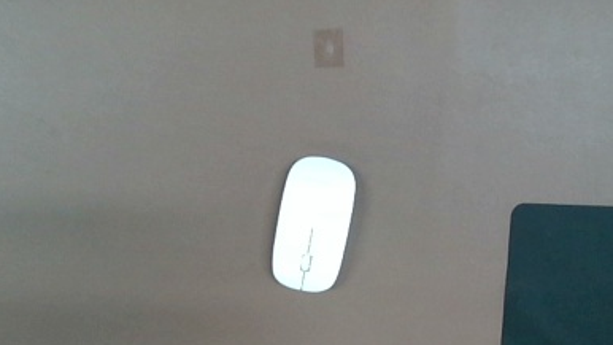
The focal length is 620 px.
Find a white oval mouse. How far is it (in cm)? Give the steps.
Location: (316, 202)
Edges: (300, 290), (326, 158)
Size in the image = sqrt((326 - 300)^2 + (290 - 158)^2) = 135 px
Actual size: about 11.5 cm
Depth = focal length * actual size / size in the image = 620 * 11.5 / 135 = 52.8 cm
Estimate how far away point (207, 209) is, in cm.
51.8
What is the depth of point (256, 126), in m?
0.505
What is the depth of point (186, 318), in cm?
53.7
